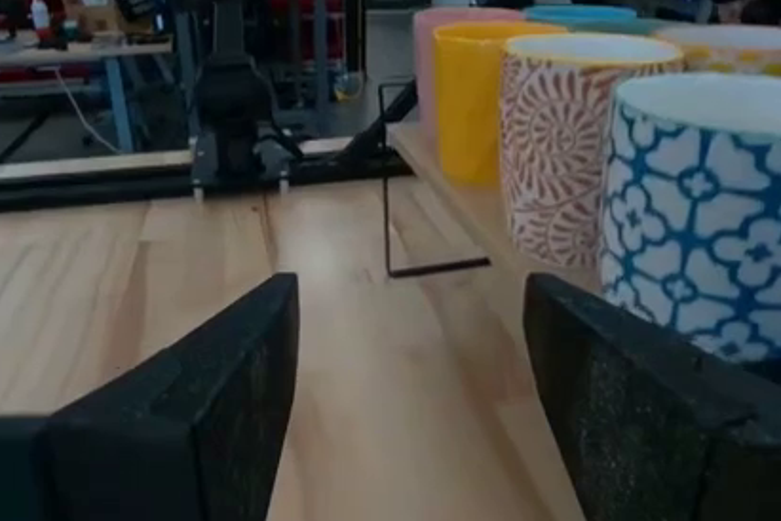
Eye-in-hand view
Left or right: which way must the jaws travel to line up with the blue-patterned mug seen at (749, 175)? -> Right
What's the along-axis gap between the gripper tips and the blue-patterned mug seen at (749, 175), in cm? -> 7cm
